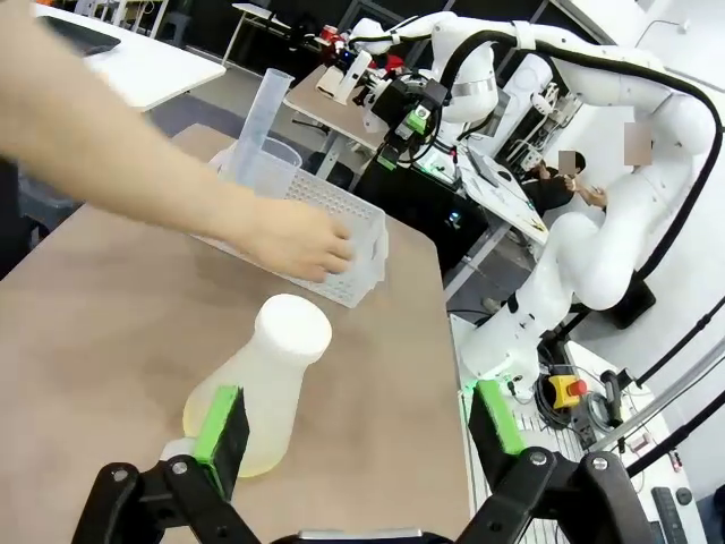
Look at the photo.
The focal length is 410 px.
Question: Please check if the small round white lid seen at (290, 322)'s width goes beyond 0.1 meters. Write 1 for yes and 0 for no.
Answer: 0

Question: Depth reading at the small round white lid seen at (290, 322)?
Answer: 0.267 meters

